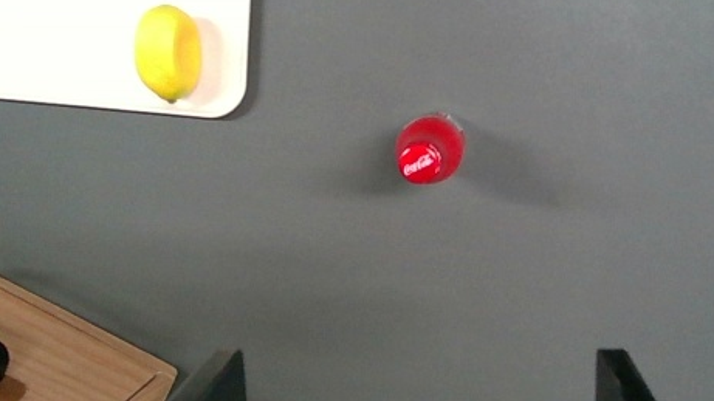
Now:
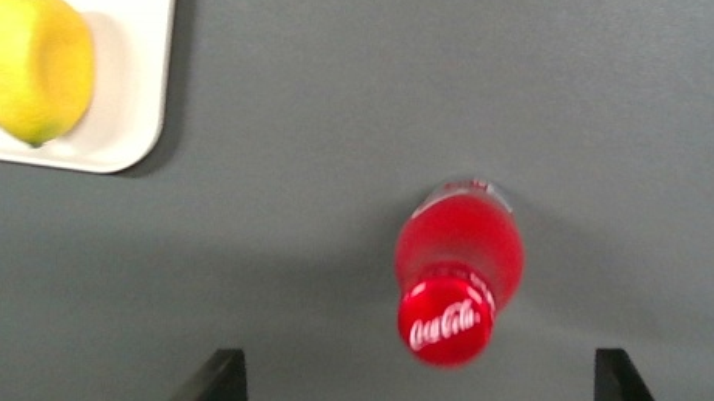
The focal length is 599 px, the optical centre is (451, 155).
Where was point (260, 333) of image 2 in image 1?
[313, 213]
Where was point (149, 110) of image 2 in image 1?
[238, 78]
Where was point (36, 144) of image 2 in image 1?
[172, 101]
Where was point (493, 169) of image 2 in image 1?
[451, 106]
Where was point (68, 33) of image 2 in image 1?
[190, 32]
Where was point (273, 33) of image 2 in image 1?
[313, 27]
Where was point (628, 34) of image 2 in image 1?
[531, 21]
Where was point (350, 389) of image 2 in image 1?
[370, 244]
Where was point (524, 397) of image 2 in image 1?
[475, 245]
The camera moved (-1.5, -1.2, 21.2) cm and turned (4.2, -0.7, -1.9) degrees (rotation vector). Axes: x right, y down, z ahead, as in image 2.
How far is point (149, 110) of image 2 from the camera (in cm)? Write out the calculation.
Match in image 1: (238, 78)
Lens distortion: small
Without the rotation = (238, 78) rotated by (-4.2, 0.7, 1.9) degrees = (250, 116)
Shift in x = 250 − 149 = 101 px
Pixels from centre = 250 − 451 = -201 px
Depth = (focal length × move right − pixels from centre × move ahead) ÷ shift = (599 × (-1.5) − (-201) × 21.2) ÷ 101 = (-898.5 − (-4261.2)) ÷ 101 = 3362.7 ÷ 101 = 33.3 cm
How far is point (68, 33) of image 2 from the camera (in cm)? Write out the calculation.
Match in image 1: (190, 32)
Lens distortion: small
Without the rotation = (190, 32) rotated by (-4.2, 0.7, 1.9) degrees = (205, 69)
Shift in x = 205 − 68 = 137 px
Pixels from centre = 205 − 451 = -246 px
Depth = (focal length × move right − pixels from centre × move ahead) ÷ shift = (599 × (-1.5) − (-246) × 21.2) ÷ 137 = (-898.5 − (-5215.2)) ÷ 137 = 4316.7 ÷ 137 = 31.5 cm
